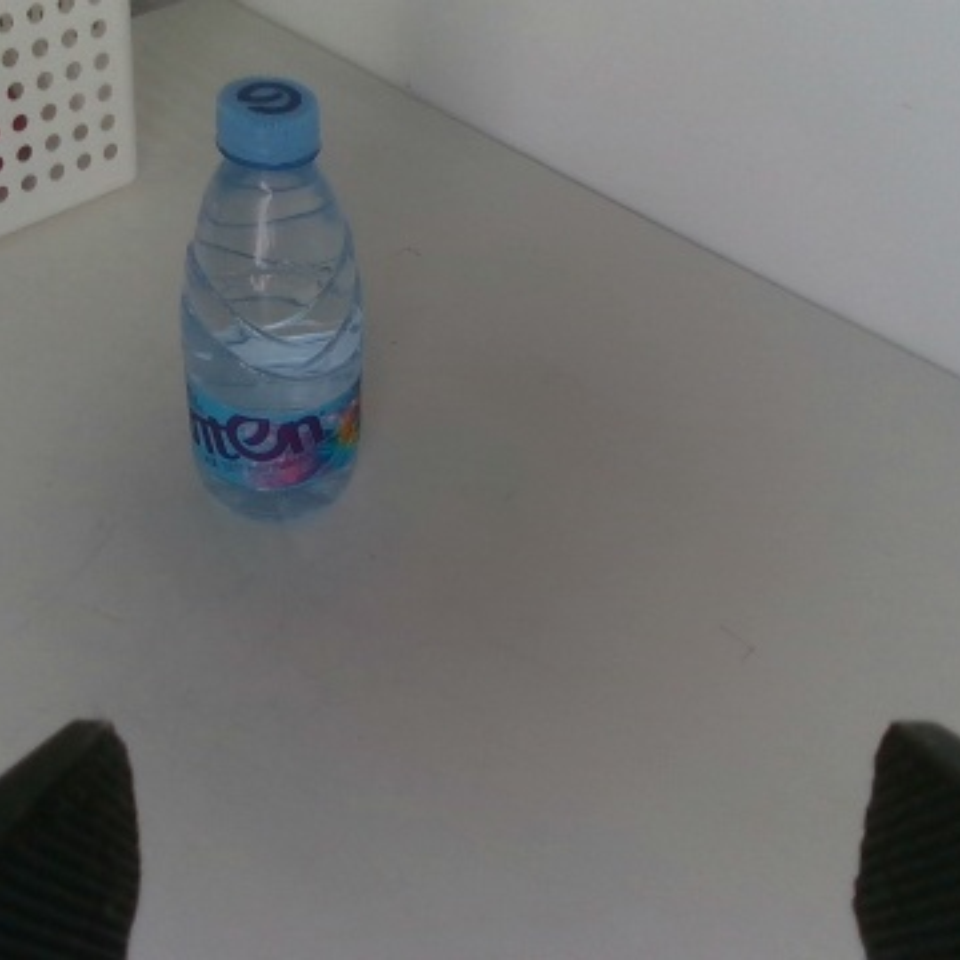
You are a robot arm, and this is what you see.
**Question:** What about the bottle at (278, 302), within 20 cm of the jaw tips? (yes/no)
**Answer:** No

